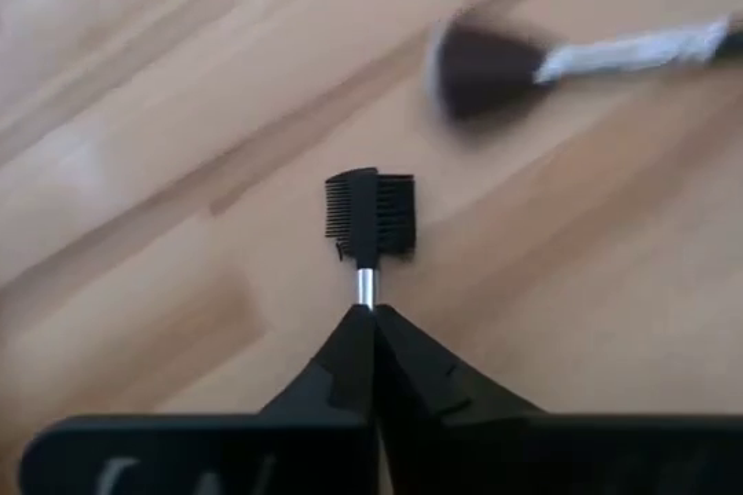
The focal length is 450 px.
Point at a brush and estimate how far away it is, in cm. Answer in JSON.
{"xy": [372, 198], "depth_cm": 11.9}
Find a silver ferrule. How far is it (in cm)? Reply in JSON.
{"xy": [368, 275], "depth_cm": 11.7}
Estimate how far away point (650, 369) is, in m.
0.099
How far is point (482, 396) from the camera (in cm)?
6.3
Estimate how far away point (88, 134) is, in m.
0.159
